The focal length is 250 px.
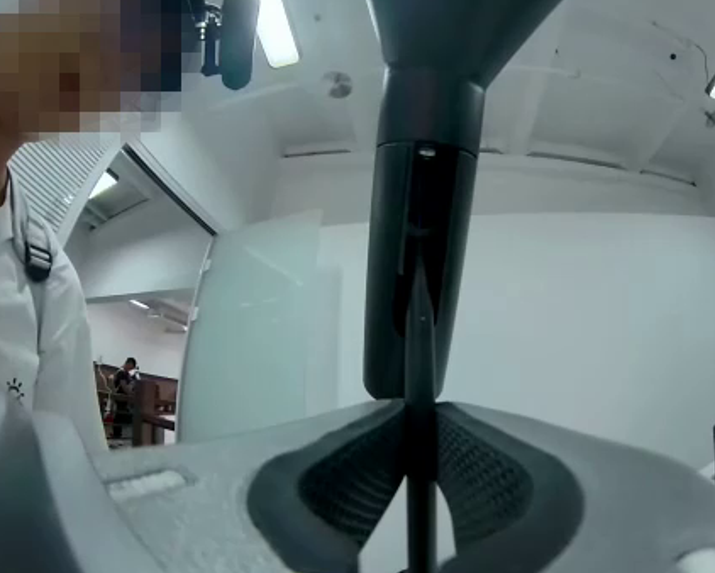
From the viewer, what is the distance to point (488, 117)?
192.7 centimetres

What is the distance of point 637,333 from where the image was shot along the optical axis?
3.511 feet

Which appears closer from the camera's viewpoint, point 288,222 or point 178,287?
point 288,222

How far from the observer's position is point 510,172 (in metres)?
2.042

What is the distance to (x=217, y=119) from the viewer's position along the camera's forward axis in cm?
180.5

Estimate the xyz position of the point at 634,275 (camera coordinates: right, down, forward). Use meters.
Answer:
(2.001, -0.061, 1.201)

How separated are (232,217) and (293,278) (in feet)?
3.716

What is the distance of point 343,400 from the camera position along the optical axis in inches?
57.11

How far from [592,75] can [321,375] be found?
10.508 feet

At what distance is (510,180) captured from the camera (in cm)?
200.8

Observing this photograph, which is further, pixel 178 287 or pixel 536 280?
pixel 178 287

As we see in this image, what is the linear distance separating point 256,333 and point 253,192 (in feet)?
5.042

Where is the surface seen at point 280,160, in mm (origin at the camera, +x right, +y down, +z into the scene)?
(-890, -1369, 2685)

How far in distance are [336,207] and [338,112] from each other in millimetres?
975

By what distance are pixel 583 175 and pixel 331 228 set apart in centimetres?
254.9

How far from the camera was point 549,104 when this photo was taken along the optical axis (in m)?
1.602

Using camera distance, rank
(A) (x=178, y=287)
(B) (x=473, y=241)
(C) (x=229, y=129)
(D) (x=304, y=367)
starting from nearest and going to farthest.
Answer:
(D) (x=304, y=367) < (B) (x=473, y=241) < (C) (x=229, y=129) < (A) (x=178, y=287)

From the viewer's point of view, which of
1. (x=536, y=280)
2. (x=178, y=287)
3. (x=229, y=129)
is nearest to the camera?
(x=536, y=280)

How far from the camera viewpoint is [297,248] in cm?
144.8

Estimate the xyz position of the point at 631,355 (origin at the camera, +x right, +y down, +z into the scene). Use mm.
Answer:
(1720, 483, 1044)

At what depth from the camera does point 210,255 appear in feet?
5.692

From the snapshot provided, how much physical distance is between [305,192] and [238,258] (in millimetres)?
1200

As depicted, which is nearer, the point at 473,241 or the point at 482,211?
the point at 473,241
